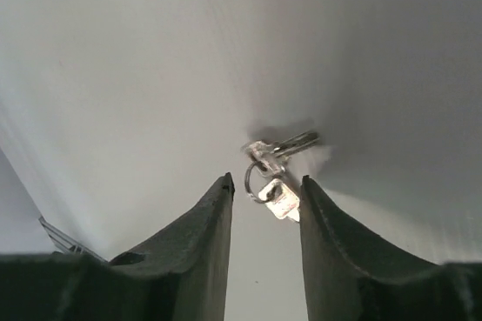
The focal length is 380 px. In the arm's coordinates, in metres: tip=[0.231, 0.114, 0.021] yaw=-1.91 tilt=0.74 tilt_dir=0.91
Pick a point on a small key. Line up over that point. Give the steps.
Small key: pixel (277, 192)
Spot straight below the gripper: (286, 166)
Error right in the image ≈ -0.001 m
Error up in the image ≈ -0.014 m
Image right, in the arm's axes = (cos(yaw), sin(yaw)) = (cos(-1.91), sin(-1.91)) = (-0.333, -0.943)
Image up, in the arm's axes = (-sin(yaw), cos(yaw)) = (0.943, -0.333)
Move = error right × image right + error up × image up = -0.001 × (-0.333, -0.943) + (-0.014) × (0.943, -0.333) = (-0.013, 0.006) m
Goal = tip + move = (0.231, 0.114) + (-0.013, 0.006) = (0.218, 0.120) m
Distance to move = √((-0.013)² + 0.006²) = 0.014 m
Lined up before the move (within 0.02 m)? 0.014 < 0.02, so yes
